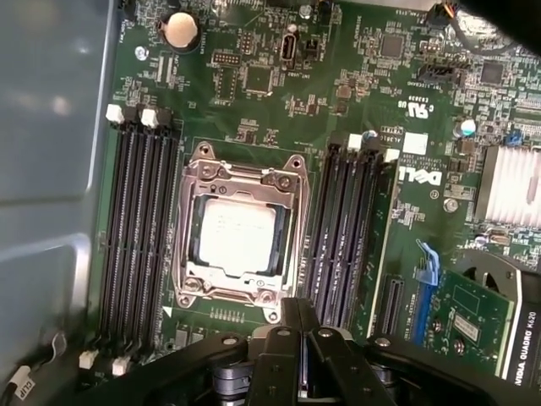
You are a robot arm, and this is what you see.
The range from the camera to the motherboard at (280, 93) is 19.5 cm.
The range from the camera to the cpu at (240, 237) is 19.4 cm.
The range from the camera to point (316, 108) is 19.5 cm.
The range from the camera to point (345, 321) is 19.9 cm.
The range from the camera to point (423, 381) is 9.7 cm.
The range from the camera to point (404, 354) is 10.4 cm.
